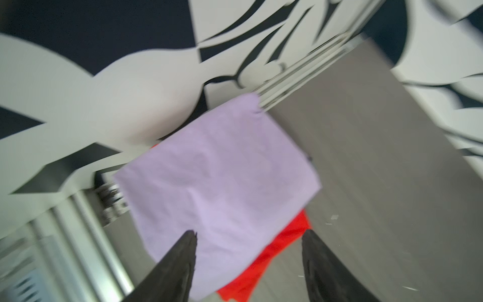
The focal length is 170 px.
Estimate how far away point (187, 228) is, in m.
0.22
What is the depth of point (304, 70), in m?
0.43
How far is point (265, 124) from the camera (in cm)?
28.0
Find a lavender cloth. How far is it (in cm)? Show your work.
Pixel: (227, 180)
Endpoints: (144, 245), (296, 146)
Span in pixels = √((296 − 144)² + (245 − 146)²) = 181 px
Real span ≈ 23.9 cm
Depth = focal length × real span / span in pixels = 170 × 23.9 / 181 = 22.4 cm
